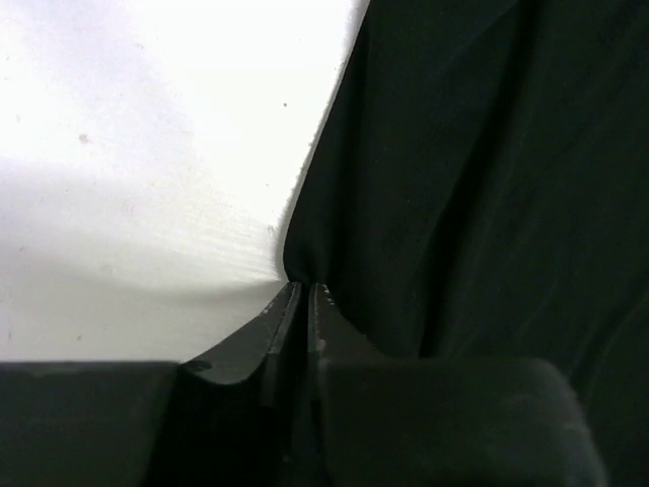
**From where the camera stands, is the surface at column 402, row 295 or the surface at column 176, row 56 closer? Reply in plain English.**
Measured from the camera, the closer of the surface at column 402, row 295 and the surface at column 176, row 56 is the surface at column 176, row 56.

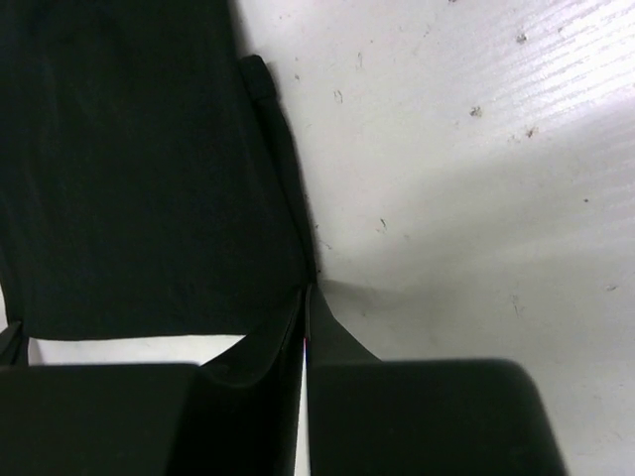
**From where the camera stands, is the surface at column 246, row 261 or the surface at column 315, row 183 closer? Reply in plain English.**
Measured from the camera, the closer of the surface at column 246, row 261 and the surface at column 315, row 183 is the surface at column 315, row 183.

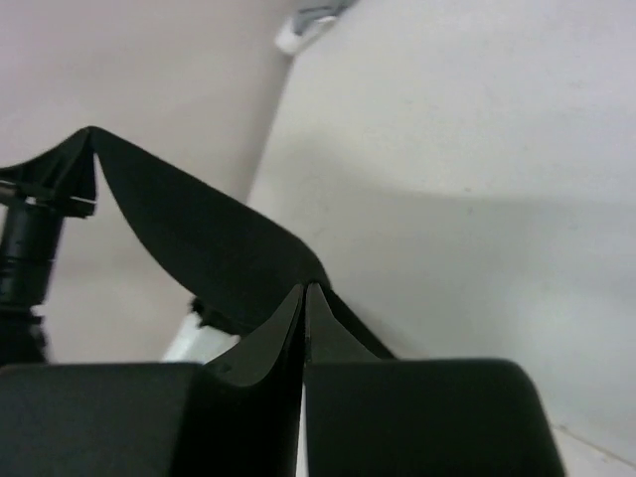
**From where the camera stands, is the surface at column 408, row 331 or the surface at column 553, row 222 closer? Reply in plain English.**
Measured from the camera, the closer of the surface at column 408, row 331 and the surface at column 553, row 222 is the surface at column 553, row 222.

